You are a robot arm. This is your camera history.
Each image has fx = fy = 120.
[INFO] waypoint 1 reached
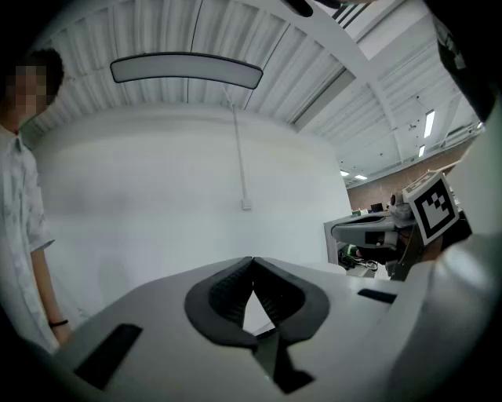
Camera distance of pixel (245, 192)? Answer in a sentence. Relative to the camera, pixel (245, 192) sits at a depth of 1.059 metres.
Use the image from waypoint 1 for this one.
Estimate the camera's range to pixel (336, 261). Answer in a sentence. The distance between the lens and pixel (336, 261) is 1.168 metres.
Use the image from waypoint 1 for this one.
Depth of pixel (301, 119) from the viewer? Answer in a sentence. The camera's distance to pixel (301, 119) comes out to 1.542 metres.
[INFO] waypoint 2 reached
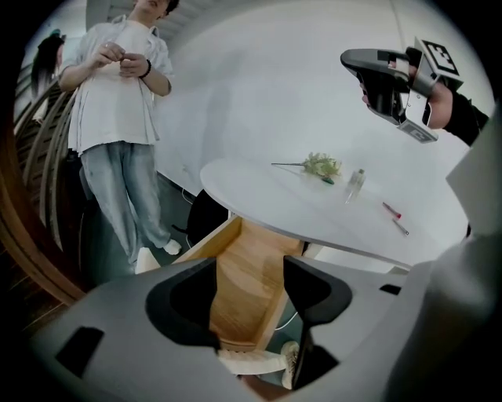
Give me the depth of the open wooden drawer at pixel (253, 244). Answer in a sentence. Seen from the camera, the open wooden drawer at pixel (253, 244) lies at a depth of 0.392 metres.
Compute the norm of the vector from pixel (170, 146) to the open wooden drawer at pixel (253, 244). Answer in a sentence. The straight-line distance between pixel (170, 146) and the open wooden drawer at pixel (253, 244) is 1.785 metres.
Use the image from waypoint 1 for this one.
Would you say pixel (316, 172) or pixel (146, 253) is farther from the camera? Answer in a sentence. Of pixel (316, 172) and pixel (146, 253), the camera is farther from pixel (316, 172).
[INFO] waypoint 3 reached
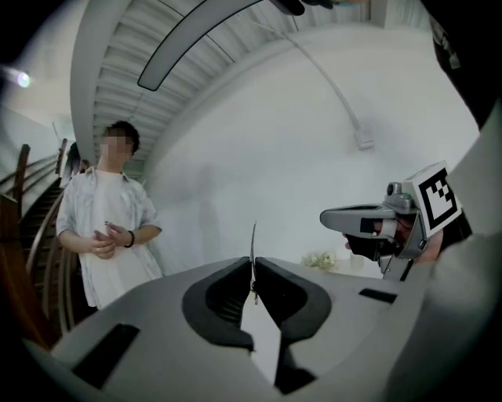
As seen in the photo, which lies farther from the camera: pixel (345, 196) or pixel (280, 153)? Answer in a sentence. For pixel (345, 196) versus pixel (280, 153), the deeper object is pixel (280, 153).
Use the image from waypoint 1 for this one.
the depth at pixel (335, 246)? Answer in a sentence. The image puts pixel (335, 246) at a depth of 1.188 metres.
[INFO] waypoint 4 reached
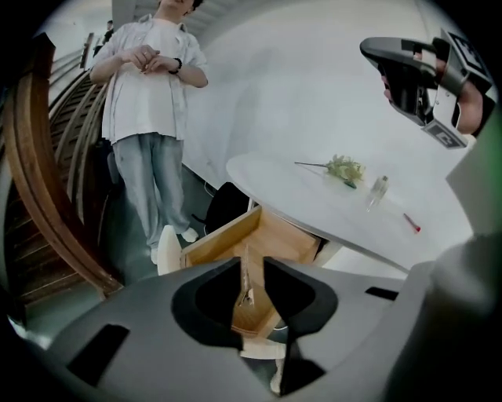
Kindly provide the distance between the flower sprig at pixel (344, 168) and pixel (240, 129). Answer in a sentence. Between the flower sprig at pixel (344, 168) and pixel (240, 129), the distance is 0.871 metres.
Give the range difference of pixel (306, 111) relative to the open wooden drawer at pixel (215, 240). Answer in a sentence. The distance from the camera to pixel (306, 111) exceeds that to the open wooden drawer at pixel (215, 240) by 0.275 metres.
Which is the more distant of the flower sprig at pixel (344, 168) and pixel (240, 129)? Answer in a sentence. In this photo, of the flower sprig at pixel (344, 168) and pixel (240, 129), the more distant one is pixel (240, 129).
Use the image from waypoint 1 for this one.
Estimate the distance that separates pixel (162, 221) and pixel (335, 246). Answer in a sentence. distance from pixel (162, 221) to pixel (335, 246) is roughly 1.764 metres
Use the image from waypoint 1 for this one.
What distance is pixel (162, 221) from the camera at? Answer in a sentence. The range from the camera to pixel (162, 221) is 0.747 metres.
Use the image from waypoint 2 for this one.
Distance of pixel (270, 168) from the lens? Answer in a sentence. From the look of it, pixel (270, 168) is 0.461 metres from the camera.
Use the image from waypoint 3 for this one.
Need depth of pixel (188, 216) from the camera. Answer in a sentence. The camera's distance to pixel (188, 216) comes out to 1.126 metres.
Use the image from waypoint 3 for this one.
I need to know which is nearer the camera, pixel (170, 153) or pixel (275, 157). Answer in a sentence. Of pixel (170, 153) and pixel (275, 157), the camera is closer to pixel (275, 157).
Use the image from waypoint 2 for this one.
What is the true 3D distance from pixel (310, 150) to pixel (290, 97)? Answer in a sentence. A string stretched from pixel (310, 150) to pixel (290, 97) would measure 0.329 metres.
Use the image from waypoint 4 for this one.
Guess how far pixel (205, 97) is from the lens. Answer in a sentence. Relative to the camera, pixel (205, 97) sits at a depth of 1.164 metres.
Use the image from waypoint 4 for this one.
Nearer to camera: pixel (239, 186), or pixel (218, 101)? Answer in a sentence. Of pixel (239, 186) and pixel (218, 101), the shallower in depth is pixel (239, 186).
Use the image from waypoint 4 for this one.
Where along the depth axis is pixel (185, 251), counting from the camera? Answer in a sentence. The depth of pixel (185, 251) is 0.228 metres.
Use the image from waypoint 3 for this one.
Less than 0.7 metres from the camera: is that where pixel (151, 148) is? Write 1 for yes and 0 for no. 0
